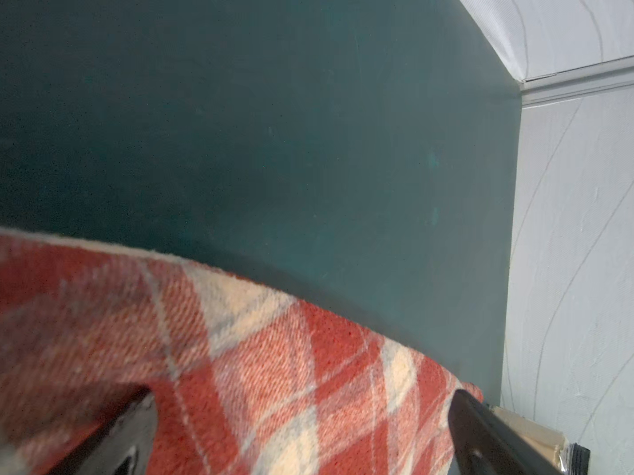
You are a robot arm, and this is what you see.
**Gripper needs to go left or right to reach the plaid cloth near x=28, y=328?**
Left.

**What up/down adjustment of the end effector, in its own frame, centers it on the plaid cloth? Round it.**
Up by 4 centimeters.

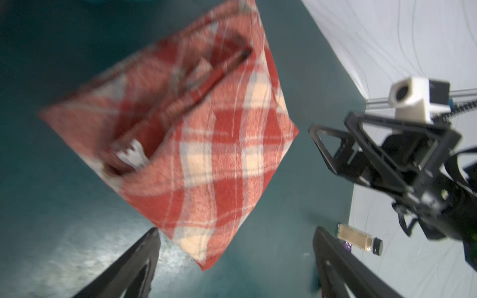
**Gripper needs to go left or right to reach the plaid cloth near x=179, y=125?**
Left.

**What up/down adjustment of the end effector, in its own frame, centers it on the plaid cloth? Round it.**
Up by 4 centimeters.

